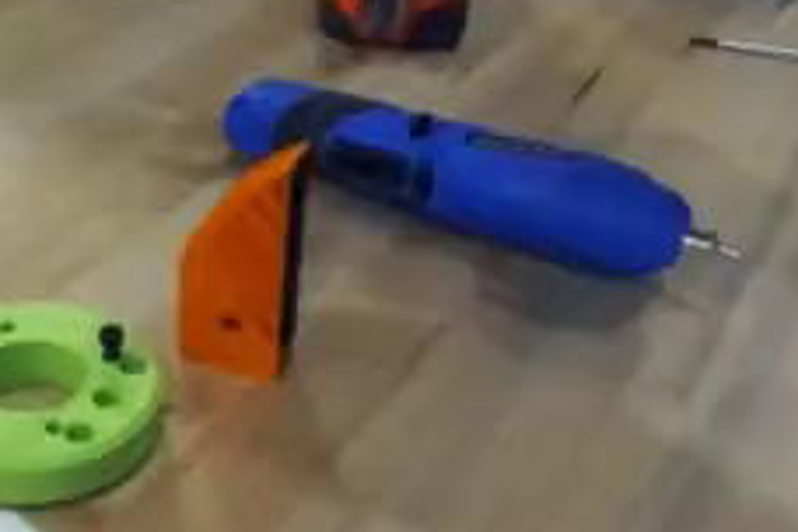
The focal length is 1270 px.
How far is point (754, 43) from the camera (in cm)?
73.2
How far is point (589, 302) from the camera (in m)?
0.513
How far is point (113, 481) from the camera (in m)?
0.408
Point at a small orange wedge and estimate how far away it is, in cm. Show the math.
Location: (243, 267)
Edges: (180, 252), (299, 264)
Size in the image = √((299 − 180)² + (264 − 252)²) = 120 px
Physical size ≈ 4.2 cm
Depth = focal length × physical size / size in the image = 1270 × 4.2 / 120 = 44.5 cm
